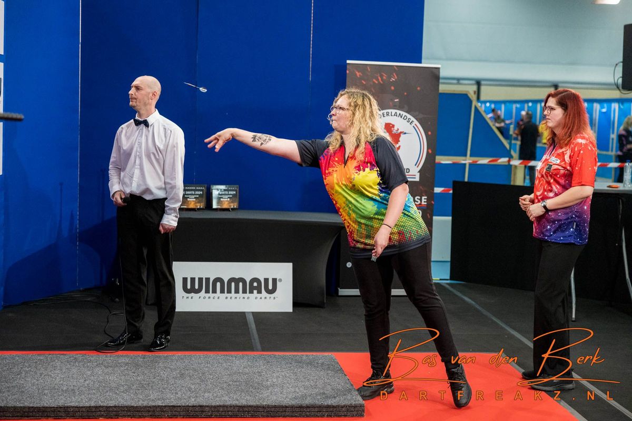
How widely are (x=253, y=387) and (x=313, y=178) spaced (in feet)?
9.88

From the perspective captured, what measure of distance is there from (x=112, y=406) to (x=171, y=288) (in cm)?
128

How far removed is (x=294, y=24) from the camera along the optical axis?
5660 millimetres

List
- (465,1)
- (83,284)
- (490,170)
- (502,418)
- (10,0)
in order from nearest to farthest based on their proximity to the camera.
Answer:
(502,418)
(10,0)
(83,284)
(490,170)
(465,1)

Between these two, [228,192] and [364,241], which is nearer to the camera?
[364,241]

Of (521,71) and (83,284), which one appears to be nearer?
(83,284)

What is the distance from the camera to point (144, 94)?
151 inches

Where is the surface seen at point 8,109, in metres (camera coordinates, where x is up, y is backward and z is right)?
(0.71, -4.70, -2.17)

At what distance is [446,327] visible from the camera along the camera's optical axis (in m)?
3.05

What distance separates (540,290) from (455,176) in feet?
21.7

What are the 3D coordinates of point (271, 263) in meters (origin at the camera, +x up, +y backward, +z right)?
(-0.41, -5.06, -0.34)

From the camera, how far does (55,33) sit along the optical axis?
5.17 meters

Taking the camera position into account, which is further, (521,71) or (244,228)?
(521,71)

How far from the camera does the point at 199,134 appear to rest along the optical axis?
5.64m

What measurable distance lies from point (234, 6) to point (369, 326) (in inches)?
135

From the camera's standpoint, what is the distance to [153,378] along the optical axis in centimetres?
313

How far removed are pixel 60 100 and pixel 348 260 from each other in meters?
2.65

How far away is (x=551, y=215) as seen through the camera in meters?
3.34

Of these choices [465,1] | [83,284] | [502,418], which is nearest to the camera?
[502,418]

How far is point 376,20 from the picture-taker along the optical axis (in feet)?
18.9

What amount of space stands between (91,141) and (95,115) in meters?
0.22

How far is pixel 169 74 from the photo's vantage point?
5559 millimetres

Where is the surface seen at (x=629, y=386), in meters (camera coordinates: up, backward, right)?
(-0.93, -3.54, 1.66)
